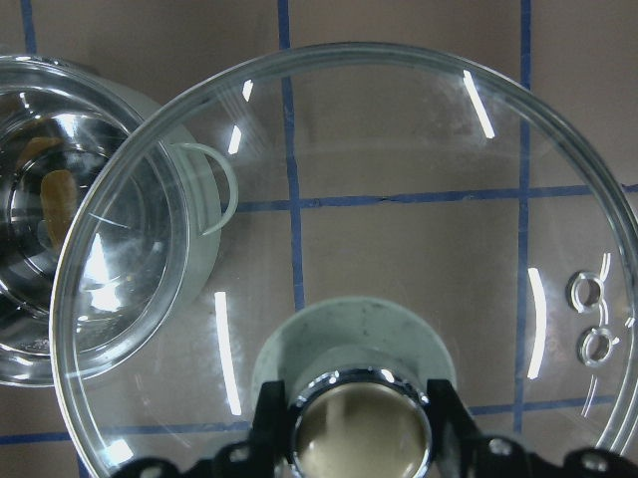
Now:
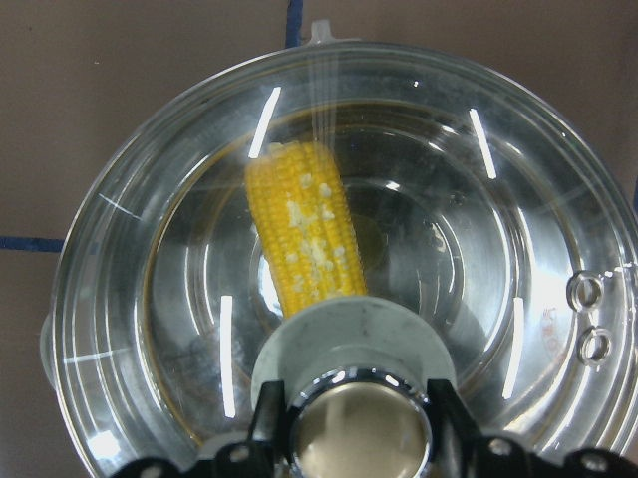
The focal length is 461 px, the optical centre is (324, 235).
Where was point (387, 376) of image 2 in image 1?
moved
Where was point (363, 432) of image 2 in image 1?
moved
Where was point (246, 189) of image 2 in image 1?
out of view
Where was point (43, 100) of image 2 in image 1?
out of view
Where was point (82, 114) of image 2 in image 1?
out of view
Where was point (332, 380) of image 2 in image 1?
moved
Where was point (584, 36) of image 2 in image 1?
[225, 39]
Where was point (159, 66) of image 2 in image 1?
out of view
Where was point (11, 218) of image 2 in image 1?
out of view
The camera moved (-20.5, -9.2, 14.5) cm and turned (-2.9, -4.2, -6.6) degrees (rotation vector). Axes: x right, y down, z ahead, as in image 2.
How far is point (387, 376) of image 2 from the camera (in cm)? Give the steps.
Same point in image 1: it moved, so can't triangulate
Depth ≈ 13.6 cm
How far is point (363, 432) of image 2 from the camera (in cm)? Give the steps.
Same point in image 1: it moved, so can't triangulate
Depth ≈ 13.3 cm
